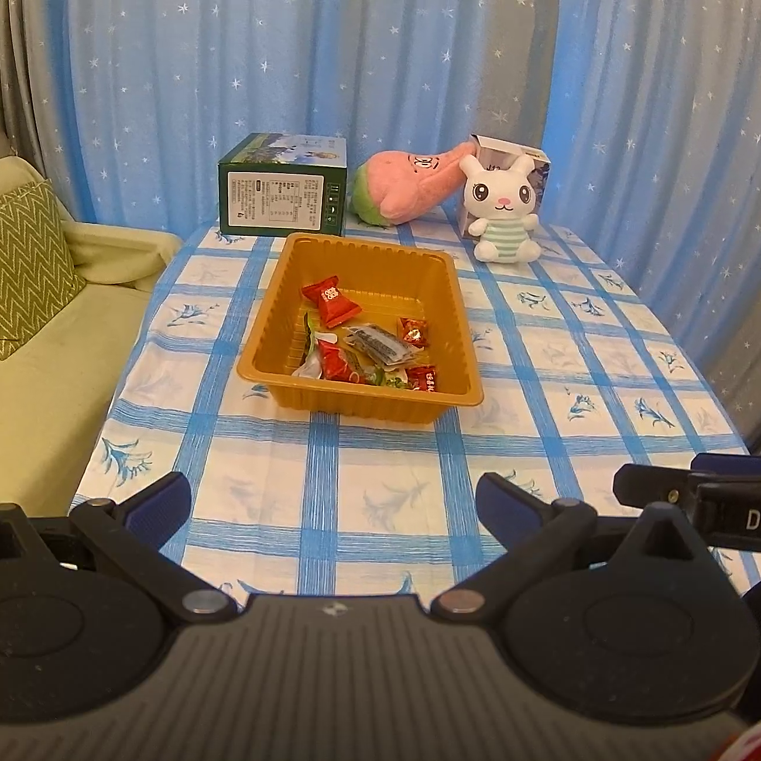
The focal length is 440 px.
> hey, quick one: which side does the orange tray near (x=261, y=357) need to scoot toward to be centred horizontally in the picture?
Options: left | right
right
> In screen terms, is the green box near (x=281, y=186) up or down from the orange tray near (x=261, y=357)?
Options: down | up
up
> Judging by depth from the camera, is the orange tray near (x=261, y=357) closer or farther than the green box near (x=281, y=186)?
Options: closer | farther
closer
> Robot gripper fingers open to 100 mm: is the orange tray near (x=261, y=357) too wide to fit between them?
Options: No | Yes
Yes
